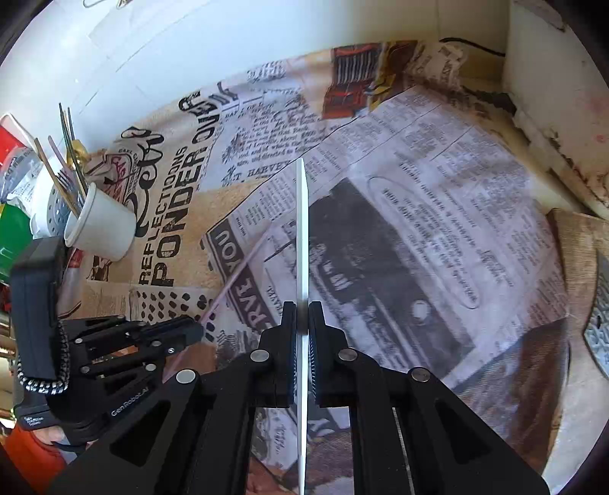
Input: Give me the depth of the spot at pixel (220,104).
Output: about 29.1 centimetres
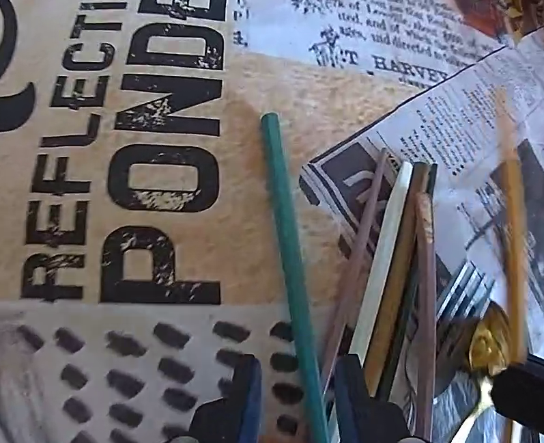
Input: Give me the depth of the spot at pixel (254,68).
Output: about 17.7 centimetres
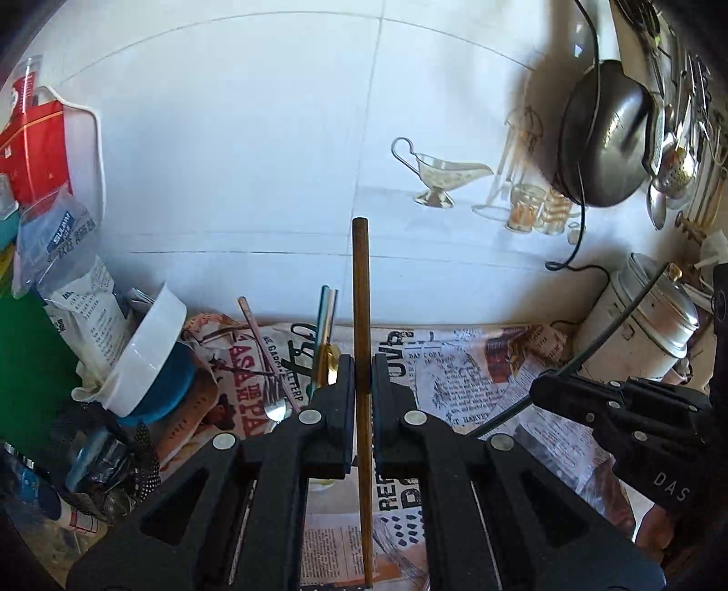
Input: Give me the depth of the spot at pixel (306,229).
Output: about 33.3 centimetres
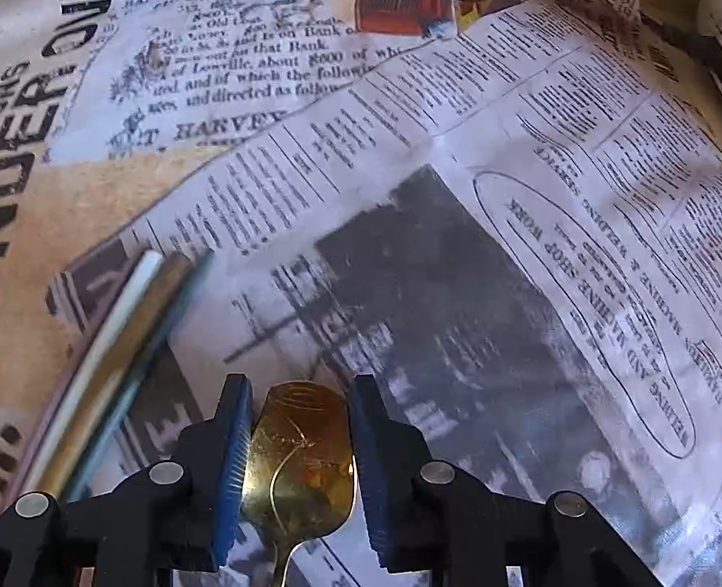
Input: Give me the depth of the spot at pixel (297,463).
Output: about 11.1 centimetres
